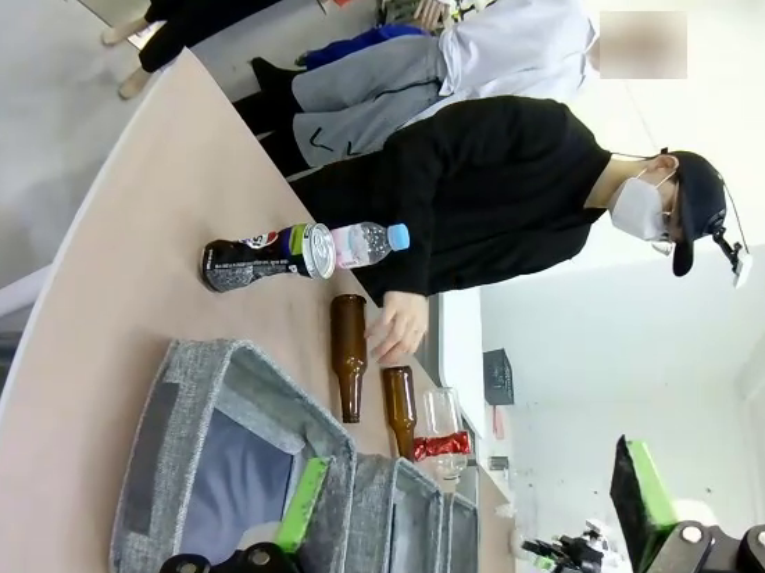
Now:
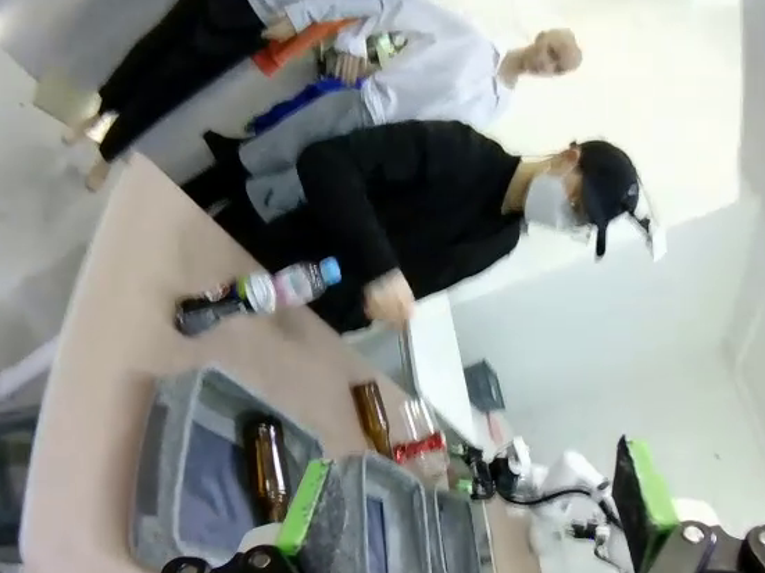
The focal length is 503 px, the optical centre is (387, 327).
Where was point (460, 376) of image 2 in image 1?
[479, 363]
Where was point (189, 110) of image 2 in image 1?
[240, 33]
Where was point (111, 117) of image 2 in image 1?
[157, 25]
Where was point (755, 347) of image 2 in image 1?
out of view
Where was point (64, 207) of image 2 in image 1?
[90, 114]
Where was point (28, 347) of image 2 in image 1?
[25, 262]
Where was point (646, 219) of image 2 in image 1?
[737, 245]
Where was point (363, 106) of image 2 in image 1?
[439, 55]
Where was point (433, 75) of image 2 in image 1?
[521, 39]
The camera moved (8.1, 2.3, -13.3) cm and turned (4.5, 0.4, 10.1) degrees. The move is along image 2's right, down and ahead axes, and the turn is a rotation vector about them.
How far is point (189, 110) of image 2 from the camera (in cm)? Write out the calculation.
Match in image 1: (240, 33)
Lens distortion: too large to triangulate
Depth by eye ≈ 228.9 cm
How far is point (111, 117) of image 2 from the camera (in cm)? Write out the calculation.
Match in image 1: (157, 25)
Lens distortion: too large to triangulate
Depth by eye ≈ 148.4 cm
